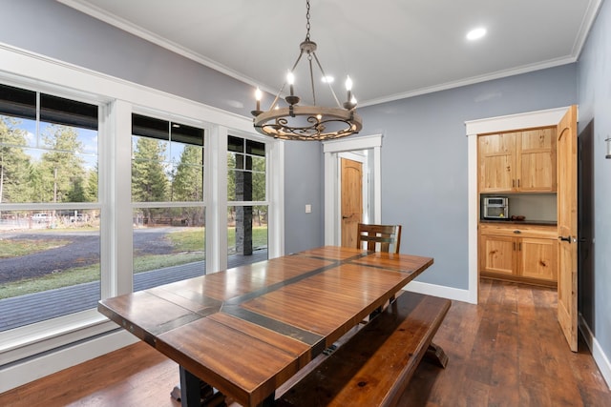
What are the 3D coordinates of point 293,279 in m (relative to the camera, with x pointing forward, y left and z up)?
(1.86, 0.08, -0.49)

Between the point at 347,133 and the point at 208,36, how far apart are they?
1.62 meters

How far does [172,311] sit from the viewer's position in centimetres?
134

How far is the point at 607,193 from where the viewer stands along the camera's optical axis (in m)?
2.04

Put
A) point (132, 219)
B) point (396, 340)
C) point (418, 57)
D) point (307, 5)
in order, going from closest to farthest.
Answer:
point (396, 340) < point (307, 5) < point (132, 219) < point (418, 57)

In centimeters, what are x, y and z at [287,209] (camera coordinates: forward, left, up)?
(409, 25, -8)

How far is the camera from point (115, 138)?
2.43 meters

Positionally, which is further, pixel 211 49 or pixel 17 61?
pixel 211 49

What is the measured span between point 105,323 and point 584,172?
14.4ft

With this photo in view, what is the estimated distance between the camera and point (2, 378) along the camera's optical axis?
6.21 ft

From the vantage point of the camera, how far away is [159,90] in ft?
8.86

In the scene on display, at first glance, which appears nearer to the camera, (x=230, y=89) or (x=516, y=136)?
(x=230, y=89)

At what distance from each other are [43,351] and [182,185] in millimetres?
1659

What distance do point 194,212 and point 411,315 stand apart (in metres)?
2.30

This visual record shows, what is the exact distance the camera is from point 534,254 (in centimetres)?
425

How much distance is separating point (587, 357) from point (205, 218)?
3.60 meters

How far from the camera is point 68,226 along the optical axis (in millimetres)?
2295

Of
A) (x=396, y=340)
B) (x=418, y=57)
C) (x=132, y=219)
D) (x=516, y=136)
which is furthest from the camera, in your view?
(x=516, y=136)

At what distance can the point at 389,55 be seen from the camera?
116 inches

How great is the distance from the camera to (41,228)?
2178 mm

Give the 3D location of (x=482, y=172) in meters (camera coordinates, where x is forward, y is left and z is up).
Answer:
(4.78, -2.89, 0.51)

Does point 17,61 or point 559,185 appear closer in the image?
point 17,61

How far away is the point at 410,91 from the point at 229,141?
2413 millimetres
